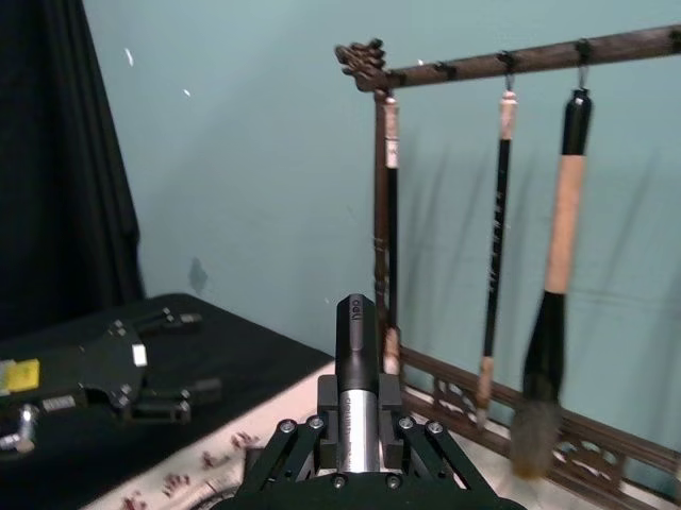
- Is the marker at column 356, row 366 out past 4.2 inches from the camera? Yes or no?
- Yes.
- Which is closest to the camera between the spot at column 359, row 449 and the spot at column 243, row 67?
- The spot at column 359, row 449.
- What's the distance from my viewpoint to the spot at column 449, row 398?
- Approximately 14.0 inches.
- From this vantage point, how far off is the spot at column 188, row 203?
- Approximately 30.1 inches.
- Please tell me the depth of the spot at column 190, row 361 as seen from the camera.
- Approximately 22.8 inches.
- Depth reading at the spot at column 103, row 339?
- Approximately 13.4 inches.
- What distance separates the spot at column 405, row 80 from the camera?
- Approximately 12.5 inches.
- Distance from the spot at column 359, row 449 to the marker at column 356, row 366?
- Approximately 1.2 inches.
